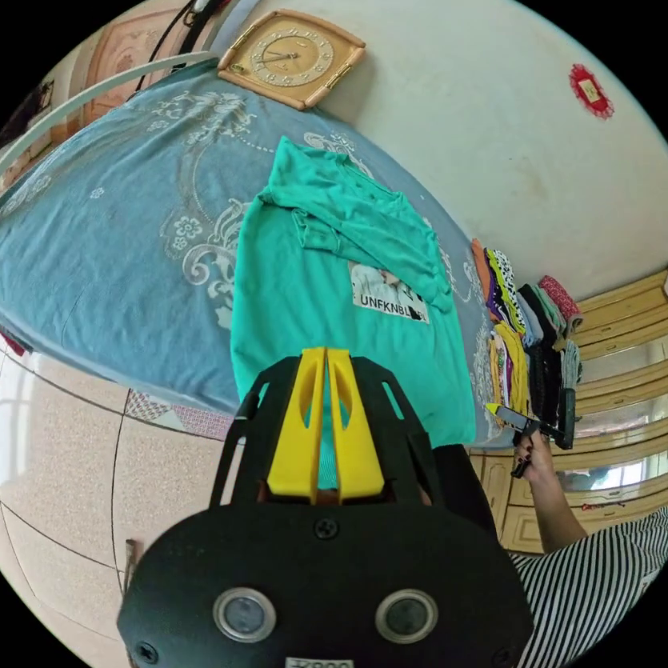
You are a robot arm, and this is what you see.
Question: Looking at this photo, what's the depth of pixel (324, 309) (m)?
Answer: 0.493

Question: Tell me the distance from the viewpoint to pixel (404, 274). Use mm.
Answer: 714

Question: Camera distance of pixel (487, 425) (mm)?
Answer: 901

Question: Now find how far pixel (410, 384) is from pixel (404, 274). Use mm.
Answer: 355

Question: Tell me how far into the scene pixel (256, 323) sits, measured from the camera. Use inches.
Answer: 14.9

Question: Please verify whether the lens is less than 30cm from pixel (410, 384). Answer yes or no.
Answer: No

